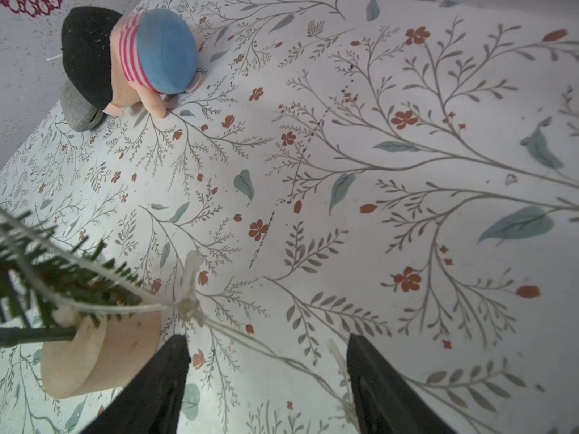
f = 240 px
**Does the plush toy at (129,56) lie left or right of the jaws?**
left

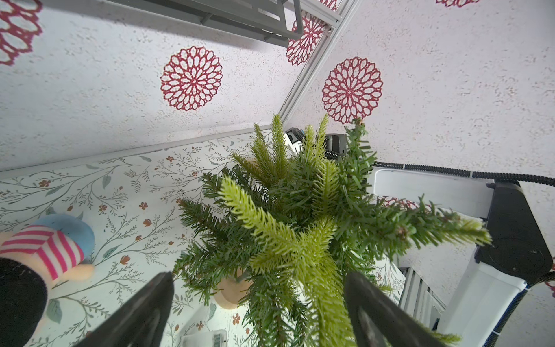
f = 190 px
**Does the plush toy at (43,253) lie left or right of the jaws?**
left

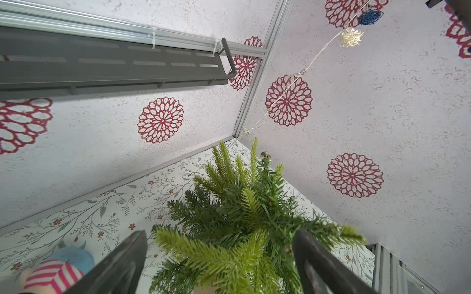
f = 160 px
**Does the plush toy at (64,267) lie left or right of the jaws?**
left

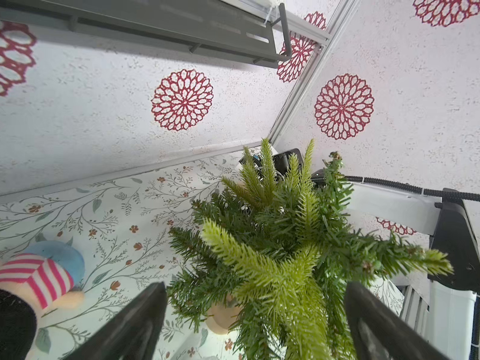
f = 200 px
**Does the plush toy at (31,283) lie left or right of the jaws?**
left

